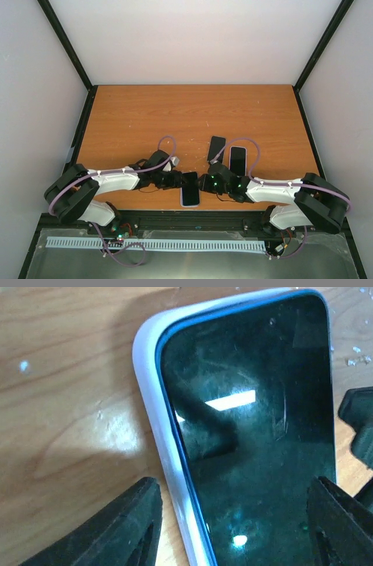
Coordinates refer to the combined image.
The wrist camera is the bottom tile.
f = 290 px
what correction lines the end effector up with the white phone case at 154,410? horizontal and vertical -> left 0.023 metres, up 0.030 metres
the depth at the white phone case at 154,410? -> approx. 0.084 metres
